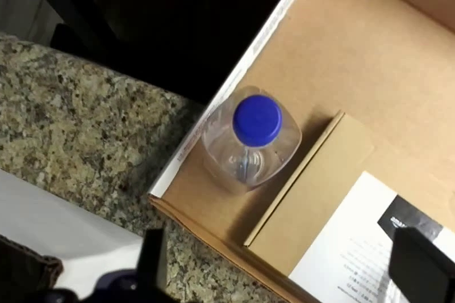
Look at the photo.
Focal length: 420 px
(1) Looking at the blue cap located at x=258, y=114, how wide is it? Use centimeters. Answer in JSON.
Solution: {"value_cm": 2.9}
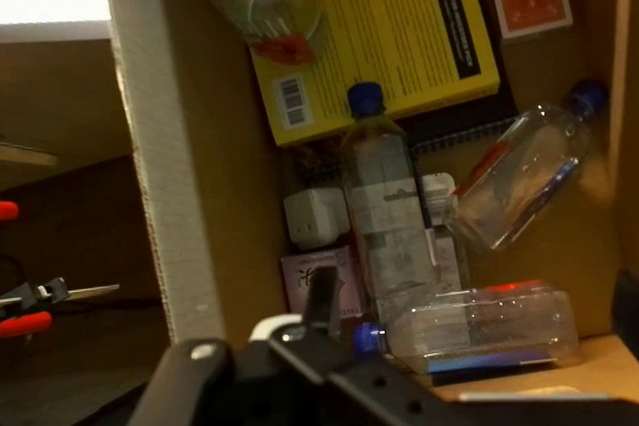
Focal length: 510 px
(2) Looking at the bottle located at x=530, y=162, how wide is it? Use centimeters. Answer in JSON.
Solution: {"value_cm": 6.9}
